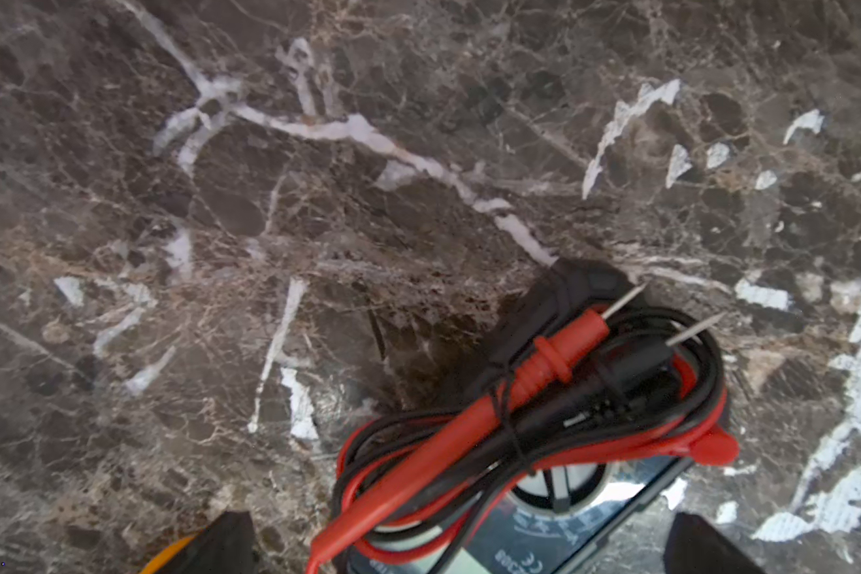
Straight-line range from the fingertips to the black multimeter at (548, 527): 4.6 cm.
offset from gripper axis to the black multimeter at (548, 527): Right 2.7 cm, then down 3.0 cm.
